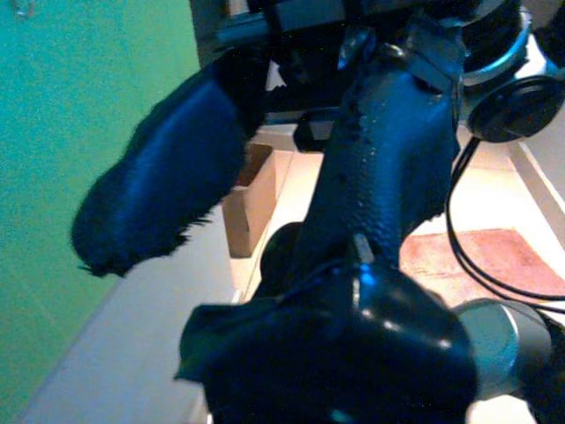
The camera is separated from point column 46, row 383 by three hundred forty-nine millimetres.
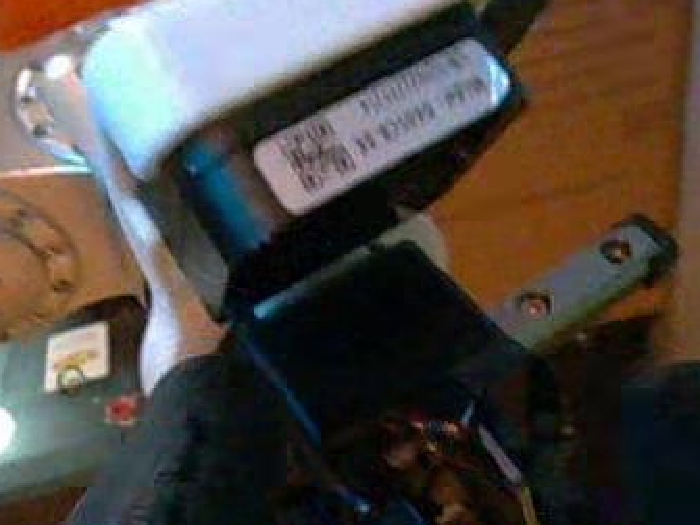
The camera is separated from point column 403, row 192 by one hundred seven millimetres.
